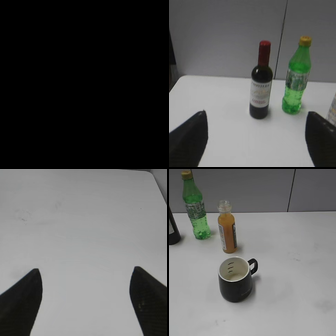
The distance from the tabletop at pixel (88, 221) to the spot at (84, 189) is 137 millimetres.
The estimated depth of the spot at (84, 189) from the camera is 518 millimetres.
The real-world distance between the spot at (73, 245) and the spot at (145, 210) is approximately 240 millimetres.
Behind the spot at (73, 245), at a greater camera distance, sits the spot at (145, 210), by 83 millimetres.
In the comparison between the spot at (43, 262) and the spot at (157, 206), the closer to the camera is the spot at (43, 262).
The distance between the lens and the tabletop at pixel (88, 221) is 441 millimetres.
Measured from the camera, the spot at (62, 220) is 437 millimetres away.
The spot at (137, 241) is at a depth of 411 millimetres.
